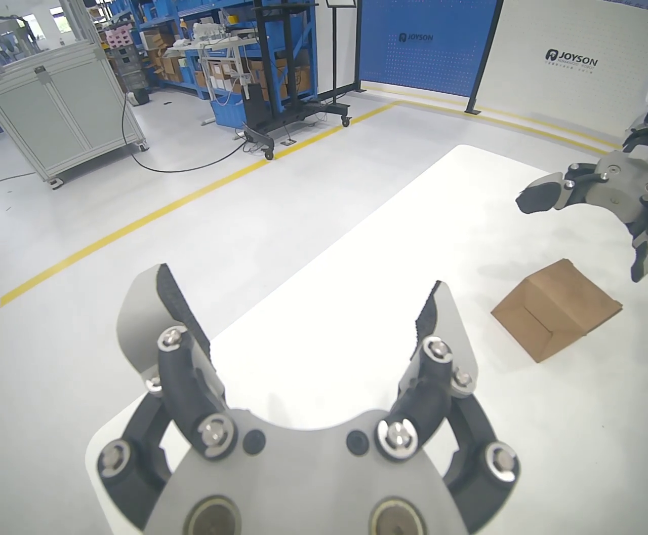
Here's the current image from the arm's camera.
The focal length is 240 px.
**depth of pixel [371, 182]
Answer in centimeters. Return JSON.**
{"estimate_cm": 168.8}

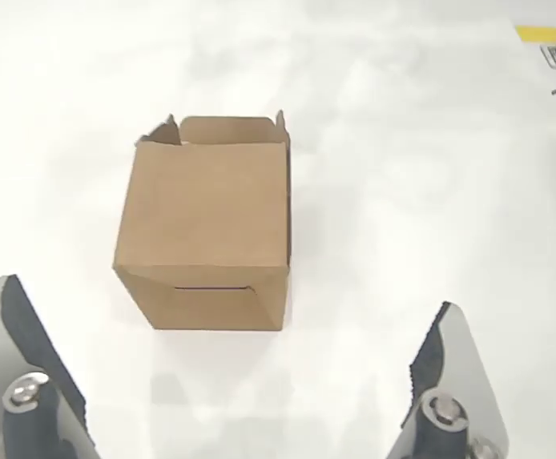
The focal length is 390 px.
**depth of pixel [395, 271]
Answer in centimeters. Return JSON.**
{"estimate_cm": 26.1}

